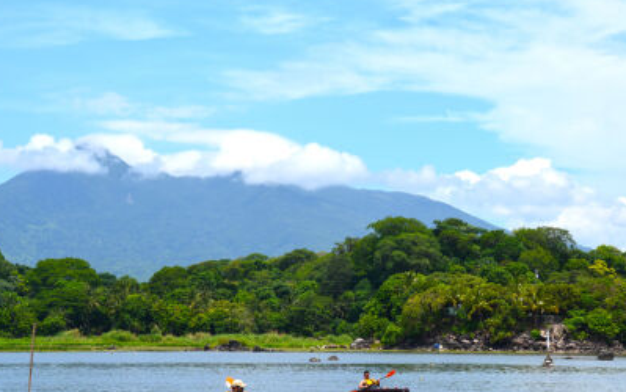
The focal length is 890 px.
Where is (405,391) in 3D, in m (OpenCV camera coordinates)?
(5.65, 11.96, 53.77)

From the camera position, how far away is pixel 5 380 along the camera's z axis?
71434 millimetres

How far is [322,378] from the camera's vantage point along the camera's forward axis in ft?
249

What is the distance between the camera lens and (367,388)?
54.4 meters

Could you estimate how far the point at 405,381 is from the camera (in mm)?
72093

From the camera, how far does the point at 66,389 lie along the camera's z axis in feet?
204

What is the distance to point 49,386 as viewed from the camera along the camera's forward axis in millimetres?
65496

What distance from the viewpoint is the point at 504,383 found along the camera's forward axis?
227ft

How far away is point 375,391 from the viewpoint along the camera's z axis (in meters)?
54.2

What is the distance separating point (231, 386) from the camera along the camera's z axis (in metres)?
35.4
